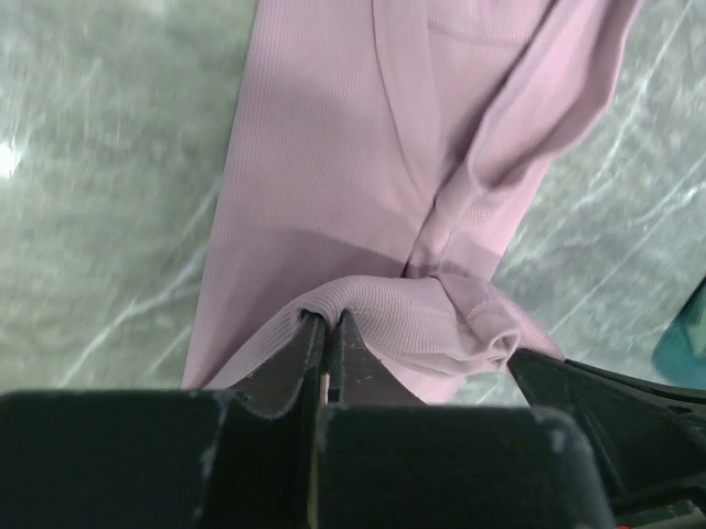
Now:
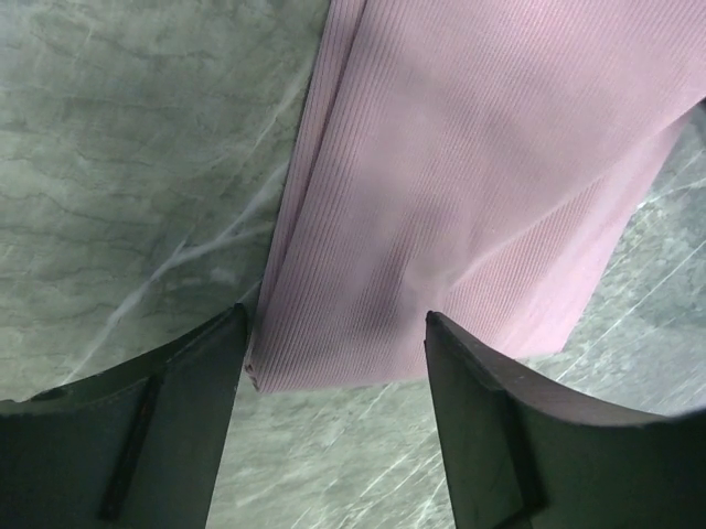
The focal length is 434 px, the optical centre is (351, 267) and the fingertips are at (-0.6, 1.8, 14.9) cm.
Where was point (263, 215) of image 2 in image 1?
[191, 282]
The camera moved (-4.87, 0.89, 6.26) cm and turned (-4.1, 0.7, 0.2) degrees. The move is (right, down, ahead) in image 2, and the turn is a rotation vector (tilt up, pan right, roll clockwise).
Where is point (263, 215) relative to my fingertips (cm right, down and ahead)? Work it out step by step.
In image 1: (191, 282)
Lens distortion: small
With the camera's turn undone = (191, 282) rotated by (4.1, -0.7, -0.2) degrees = (185, 251)
Shift in x = 185 - 263 = -78 px
Pixels from centre = 185 - 351 = -166 px
Depth = (focal length * move right - pixels from centre * move ahead) / shift = (434 * (-4.87) - (-166) * 6.26) / (-78) = (-2113.58 - (-1039.16)) / (-78) = -1074.42 / (-78) = 13.8 cm
Right of the camera = (x - centre x) * depth / focal length = (263 - 351) * 13.8 / 434 = -2.8 cm
Down from the camera = (y - centre y) * depth / focal length = (215 - 267) * 13.8 / 434 = -1.7 cm
Offset = (right, down, depth) - fingertips = (-2.8, -1.7, 13.8) - (-0.6, 1.8, 14.9) = (-2.2, -3.5, -1.1) cm
Between the fingers? no
